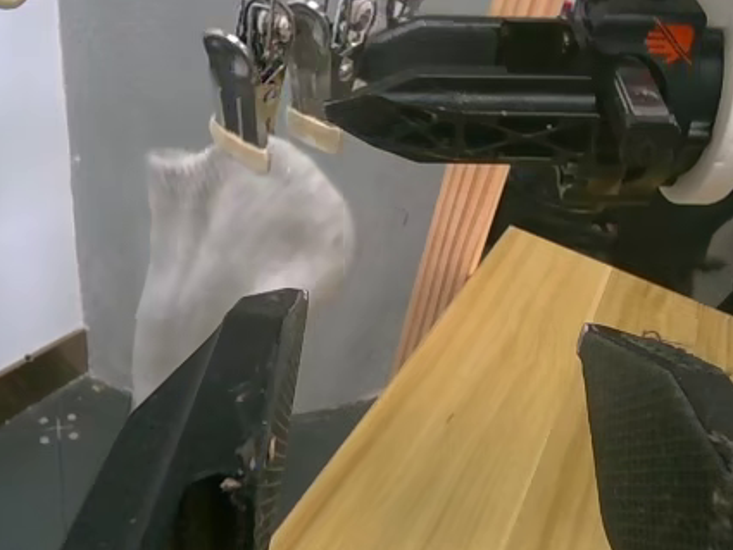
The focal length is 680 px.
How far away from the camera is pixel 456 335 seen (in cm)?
45.0

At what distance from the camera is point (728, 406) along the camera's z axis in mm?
70

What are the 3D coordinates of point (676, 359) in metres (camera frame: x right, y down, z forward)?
(0.038, 0.010, 0.080)

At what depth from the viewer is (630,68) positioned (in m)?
0.158

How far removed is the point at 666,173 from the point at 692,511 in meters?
0.114

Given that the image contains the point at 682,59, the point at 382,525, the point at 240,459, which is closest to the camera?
the point at 240,459

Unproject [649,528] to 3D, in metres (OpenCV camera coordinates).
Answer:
(0.032, 0.029, 0.075)

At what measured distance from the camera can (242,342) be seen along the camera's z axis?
0.255 feet

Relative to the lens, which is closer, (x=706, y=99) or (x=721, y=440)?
(x=721, y=440)

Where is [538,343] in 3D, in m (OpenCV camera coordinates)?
(0.117, 0.047, 0.454)

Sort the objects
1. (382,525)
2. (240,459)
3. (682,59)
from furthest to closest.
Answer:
(382,525)
(682,59)
(240,459)

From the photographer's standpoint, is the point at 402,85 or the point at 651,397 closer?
the point at 651,397

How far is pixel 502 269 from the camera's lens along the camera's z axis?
0.537 m

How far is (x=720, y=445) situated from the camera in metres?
0.065

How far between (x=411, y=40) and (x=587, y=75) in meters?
0.048

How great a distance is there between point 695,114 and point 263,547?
141 mm

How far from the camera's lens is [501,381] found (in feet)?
1.363

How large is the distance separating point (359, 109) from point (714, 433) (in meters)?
0.120

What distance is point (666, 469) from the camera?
0.072 m

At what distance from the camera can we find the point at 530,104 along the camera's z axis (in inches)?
6.25

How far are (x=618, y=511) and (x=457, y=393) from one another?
0.322 meters

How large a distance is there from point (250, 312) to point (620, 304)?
1.552 feet

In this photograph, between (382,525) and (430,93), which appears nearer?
(430,93)
